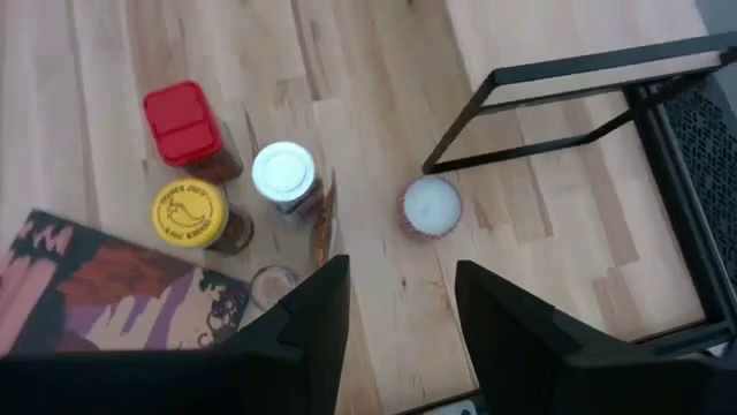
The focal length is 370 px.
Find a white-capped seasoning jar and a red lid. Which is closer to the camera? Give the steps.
White-capped seasoning jar: at (288, 182), depth ≈ 26.6 cm
Red lid: at (182, 125), depth ≈ 29.3 cm
Comparison: 26.6 < 29.3
Closer: white-capped seasoning jar
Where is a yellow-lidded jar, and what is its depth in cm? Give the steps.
Location: (196, 220)
Edges: (198, 247), (208, 183)
Size in pixels = √((208 - 198)² + (247 - 183)²) = 65 px
Actual size ≈ 4.5 cm
Depth = focal length × actual size / size in pixels = 370 × 4.5 / 65 = 25.6 cm
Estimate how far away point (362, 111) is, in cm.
39.8
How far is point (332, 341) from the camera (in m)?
0.076
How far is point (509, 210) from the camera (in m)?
0.394
